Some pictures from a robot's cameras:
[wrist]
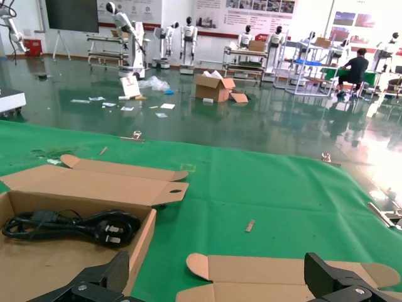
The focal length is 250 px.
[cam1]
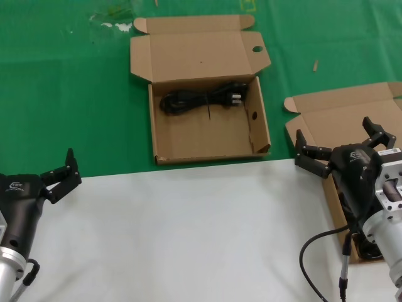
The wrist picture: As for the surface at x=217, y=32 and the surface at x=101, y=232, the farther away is the surface at x=217, y=32.
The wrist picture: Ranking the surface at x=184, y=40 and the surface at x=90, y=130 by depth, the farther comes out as the surface at x=184, y=40.
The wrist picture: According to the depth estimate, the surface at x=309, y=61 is 5.07 meters from the camera.
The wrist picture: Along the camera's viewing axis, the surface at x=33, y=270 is 0.32 meters out.
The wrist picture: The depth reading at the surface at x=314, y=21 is 5.12 meters.
